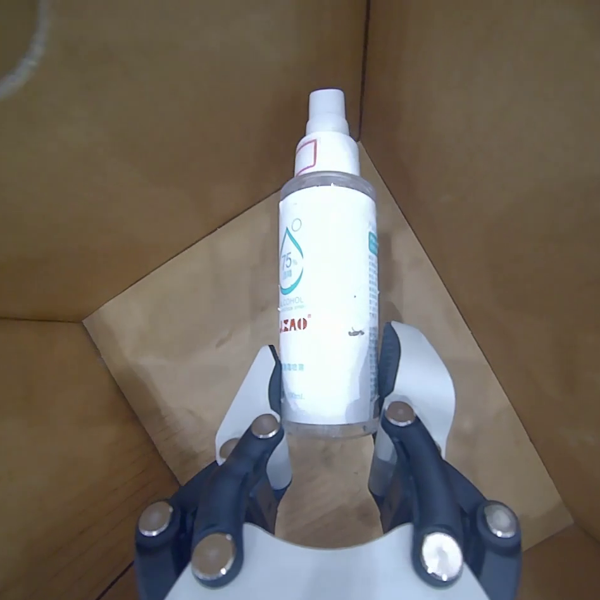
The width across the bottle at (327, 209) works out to 3.4 cm.
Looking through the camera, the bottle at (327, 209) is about 10.2 cm away.
